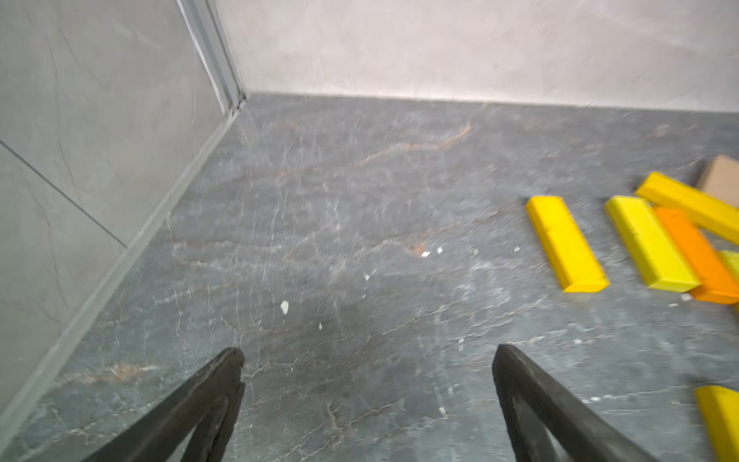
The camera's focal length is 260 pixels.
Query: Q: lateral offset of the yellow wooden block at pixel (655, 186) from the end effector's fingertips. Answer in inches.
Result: 11.9 inches to the right
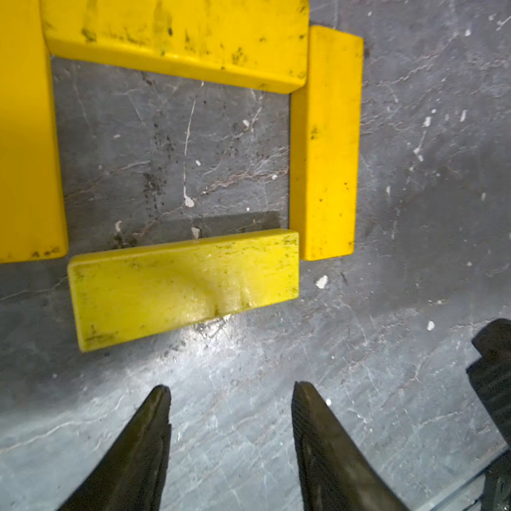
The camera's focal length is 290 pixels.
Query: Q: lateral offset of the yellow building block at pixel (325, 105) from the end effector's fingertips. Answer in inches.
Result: 1.5 inches to the right
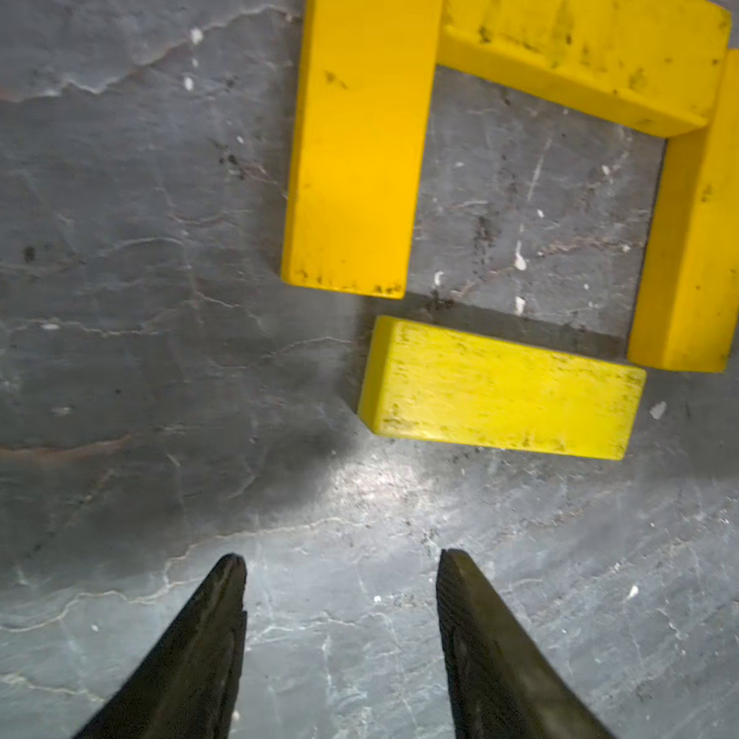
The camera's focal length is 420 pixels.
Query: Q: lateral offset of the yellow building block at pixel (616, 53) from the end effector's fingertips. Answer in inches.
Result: 2.9 inches to the right
